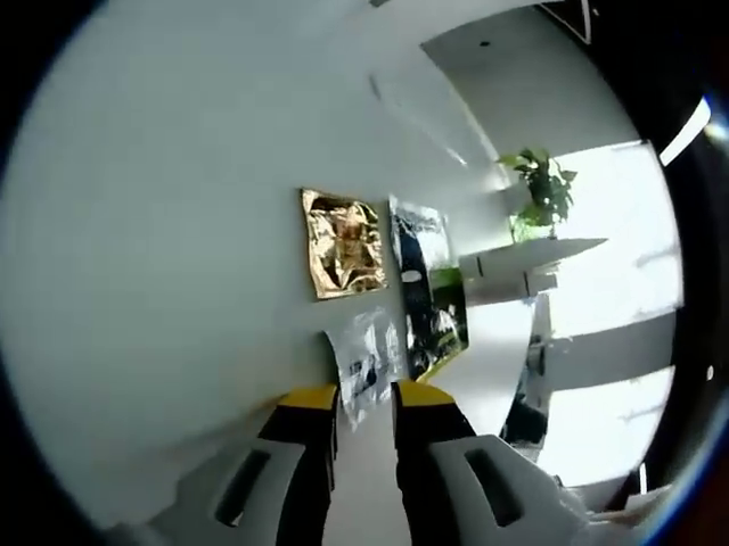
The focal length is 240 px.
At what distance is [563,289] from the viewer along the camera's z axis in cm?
180.9

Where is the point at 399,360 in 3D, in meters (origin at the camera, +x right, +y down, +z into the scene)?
(0.022, 0.063, 0.166)

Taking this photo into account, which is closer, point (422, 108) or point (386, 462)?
point (386, 462)

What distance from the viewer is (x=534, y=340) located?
6.116 ft

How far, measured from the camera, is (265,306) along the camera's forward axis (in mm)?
103

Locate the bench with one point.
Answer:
(160, 228)

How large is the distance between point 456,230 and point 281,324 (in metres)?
0.257

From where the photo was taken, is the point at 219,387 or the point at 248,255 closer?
the point at 219,387

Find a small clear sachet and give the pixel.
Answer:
(367, 362)

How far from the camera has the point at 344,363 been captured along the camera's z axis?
129 millimetres

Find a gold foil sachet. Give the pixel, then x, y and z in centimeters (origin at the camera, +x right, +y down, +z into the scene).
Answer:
[340,241], at (-1.7, -1.8, 14.0)

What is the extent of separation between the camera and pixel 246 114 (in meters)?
0.102

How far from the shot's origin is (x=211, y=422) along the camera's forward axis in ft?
0.231

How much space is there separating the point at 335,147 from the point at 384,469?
23.8 centimetres

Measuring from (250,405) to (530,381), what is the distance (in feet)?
8.017

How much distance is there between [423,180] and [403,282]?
0.446 ft

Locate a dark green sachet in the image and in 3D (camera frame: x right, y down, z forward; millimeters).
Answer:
(427, 298), at (50, 21, 200)

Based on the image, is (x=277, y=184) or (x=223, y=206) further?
(x=277, y=184)

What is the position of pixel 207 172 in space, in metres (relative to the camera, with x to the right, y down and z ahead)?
(-0.075, -0.047, 0.086)

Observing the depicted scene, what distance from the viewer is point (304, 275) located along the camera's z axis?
0.121 m

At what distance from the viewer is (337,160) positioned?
0.152 meters
